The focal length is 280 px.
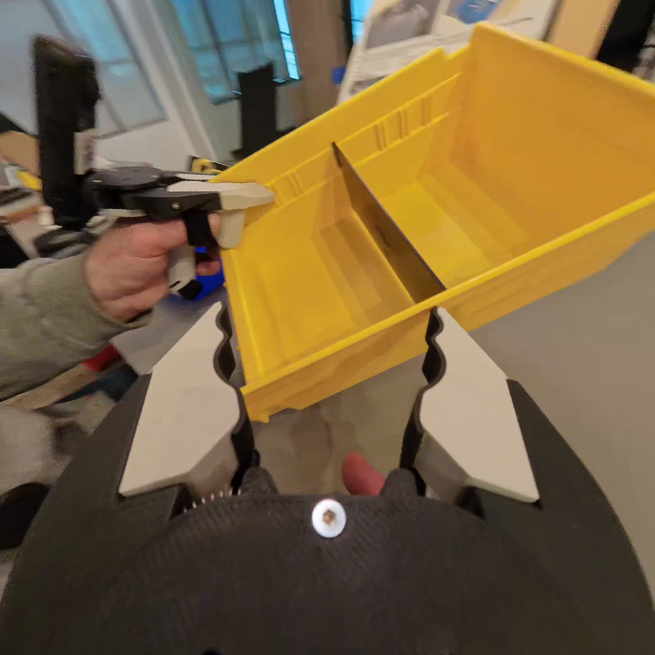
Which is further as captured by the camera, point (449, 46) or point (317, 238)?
point (449, 46)

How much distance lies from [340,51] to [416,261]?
421.2 centimetres

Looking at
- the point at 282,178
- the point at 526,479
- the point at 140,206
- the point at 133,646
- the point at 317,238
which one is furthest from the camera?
the point at 317,238

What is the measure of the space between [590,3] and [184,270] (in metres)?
0.530

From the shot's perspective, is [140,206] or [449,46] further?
[449,46]

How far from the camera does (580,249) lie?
142 mm

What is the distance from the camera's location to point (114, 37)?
374.5 centimetres

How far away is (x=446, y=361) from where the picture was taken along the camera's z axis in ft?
0.301

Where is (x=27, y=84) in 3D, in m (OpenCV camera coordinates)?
(-3.601, -2.927, 3.341)

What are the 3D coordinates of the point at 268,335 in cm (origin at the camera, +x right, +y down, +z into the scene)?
(-5.2, 0.7, 24.1)

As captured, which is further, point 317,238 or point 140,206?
point 317,238

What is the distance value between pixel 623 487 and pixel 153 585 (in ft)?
0.934

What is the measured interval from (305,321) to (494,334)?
21.1 cm

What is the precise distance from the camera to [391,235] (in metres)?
0.211

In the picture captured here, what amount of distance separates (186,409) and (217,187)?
0.755 ft

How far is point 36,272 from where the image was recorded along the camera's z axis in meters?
0.241

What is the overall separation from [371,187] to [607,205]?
19.1cm

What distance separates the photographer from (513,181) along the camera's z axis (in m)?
0.237

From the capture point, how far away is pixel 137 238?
230 mm

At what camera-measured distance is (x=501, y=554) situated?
45 mm

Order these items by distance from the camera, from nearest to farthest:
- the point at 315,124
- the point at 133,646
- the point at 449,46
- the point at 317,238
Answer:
the point at 133,646 < the point at 315,124 < the point at 317,238 < the point at 449,46

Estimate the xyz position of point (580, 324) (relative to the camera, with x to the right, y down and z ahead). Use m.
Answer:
(0.270, -0.004, 0.294)

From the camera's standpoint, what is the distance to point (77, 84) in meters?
0.186
